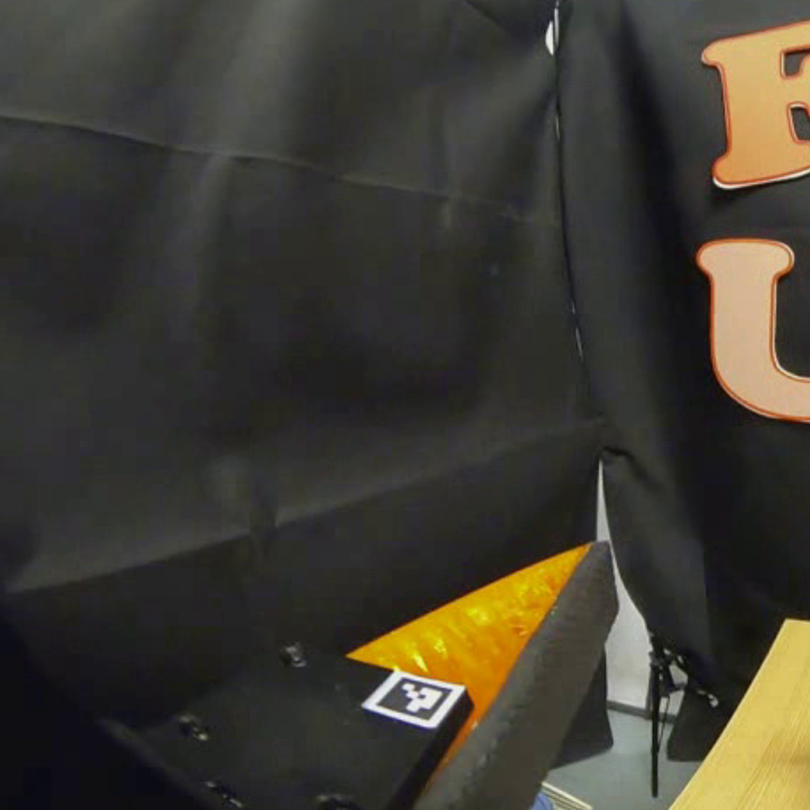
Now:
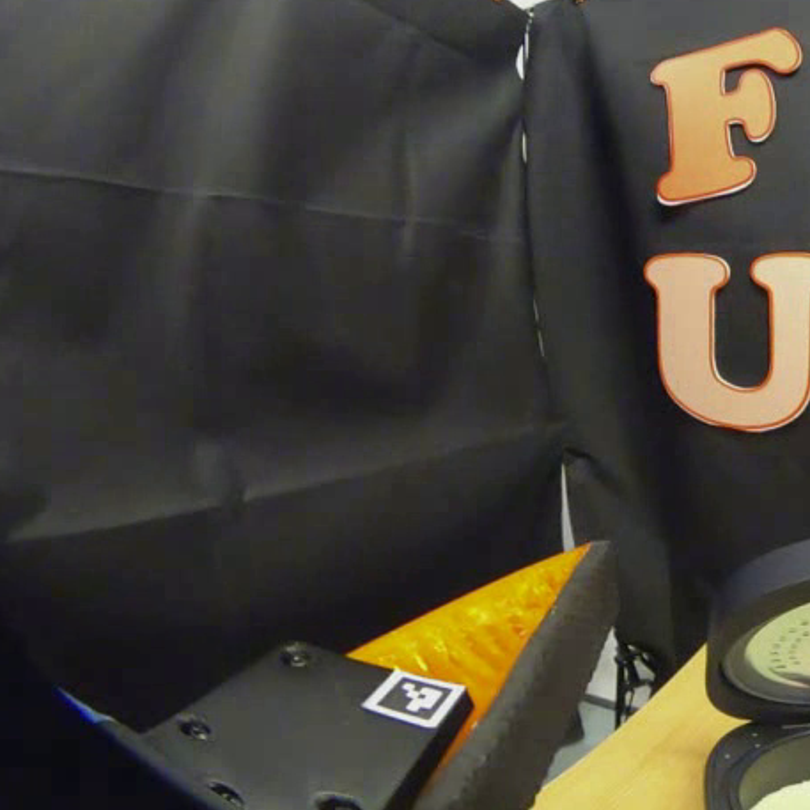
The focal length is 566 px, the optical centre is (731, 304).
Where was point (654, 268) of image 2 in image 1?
[709, 254]
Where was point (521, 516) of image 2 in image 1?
[562, 521]
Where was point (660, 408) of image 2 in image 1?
[705, 401]
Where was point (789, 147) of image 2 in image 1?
out of view
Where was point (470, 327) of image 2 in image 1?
[510, 316]
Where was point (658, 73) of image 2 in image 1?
[710, 53]
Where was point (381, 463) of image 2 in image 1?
[425, 471]
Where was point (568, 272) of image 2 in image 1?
[608, 258]
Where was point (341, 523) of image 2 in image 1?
[384, 543]
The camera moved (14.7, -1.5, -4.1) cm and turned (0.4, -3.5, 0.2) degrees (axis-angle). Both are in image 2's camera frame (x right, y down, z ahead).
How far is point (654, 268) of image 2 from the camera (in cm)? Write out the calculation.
In image 1: (709, 254)
Lens distortion: small
With the camera's turn undone = (709, 254) rotated by (-0.4, 3.5, -0.2) degrees = (743, 258)
Disparity in x = 743 - 654 = 89 px
Pixels from centre = 743 - 731 = 12 px
Depth = (focal length · move right - pixels from centre · move ahead) / disparity = (566 · 14.7 - 12 · (-4.1)) / 89 = (8320.2 - (-49.2)) / 89 = 8369.4 / 89 = 94.0 cm
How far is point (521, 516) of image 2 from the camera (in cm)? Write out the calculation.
In image 1: (562, 521)
Lens distortion: too large to triangulate
Estimated depth ≈ 88.3 cm
